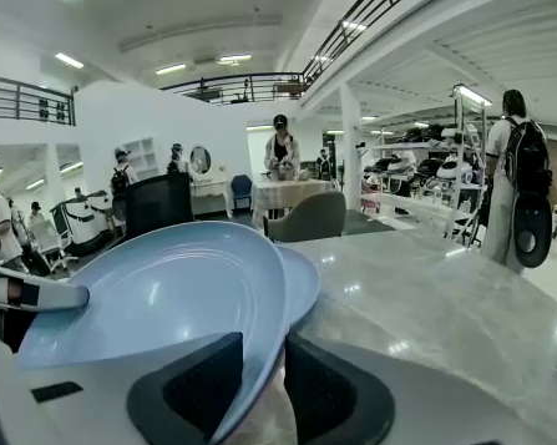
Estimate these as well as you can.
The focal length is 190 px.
Query: Give the range difference of pixel (261, 69) relative to pixel (217, 202). In m, please. Reply in plain English.
Result: I'd say 2.33 m.
Query: Give the range difference of pixel (198, 152) relative to pixel (418, 238). In m, please. Reply in plain English.
Result: I'd say 3.06 m.
Query: Give the range difference of pixel (285, 146) relative to pixel (168, 325). In m, please. Reply in plain English.
Result: I'd say 2.09 m.
Query: What's the camera's distance to pixel (366, 82)? In m, please. Reply in plain English.
Result: Roughly 3.10 m from the viewpoint.
Query: How far from pixel (285, 146) is pixel (217, 202)? In m, please. Reply in plain English.
Result: I get 2.16 m.
